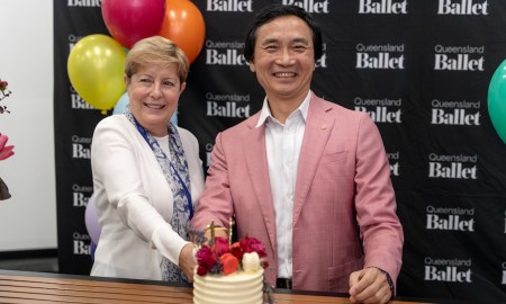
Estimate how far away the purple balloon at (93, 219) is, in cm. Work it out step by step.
Edge pixels: (88, 200), (97, 243)
Physical size ≈ 25.9 cm
Size in pixels = √((97 − 88)² + (243 − 200)²) = 44 px
Focal length ≈ 570 px
Distance = focal length × physical size ÷ size in pixels = 570 × 25.9 ÷ 44 = 335.5 cm
